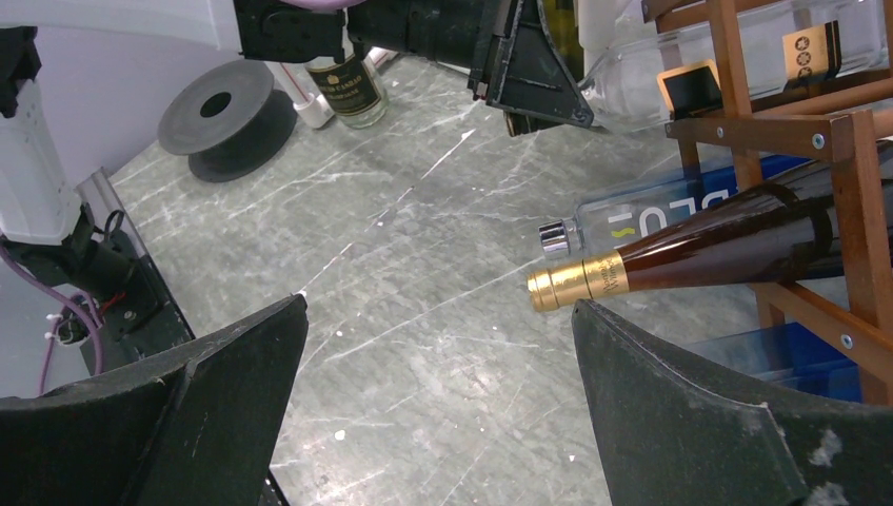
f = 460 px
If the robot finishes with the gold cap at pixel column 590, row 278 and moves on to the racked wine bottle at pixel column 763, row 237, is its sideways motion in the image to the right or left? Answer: Right
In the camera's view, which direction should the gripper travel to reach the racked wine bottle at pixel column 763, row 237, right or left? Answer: Right
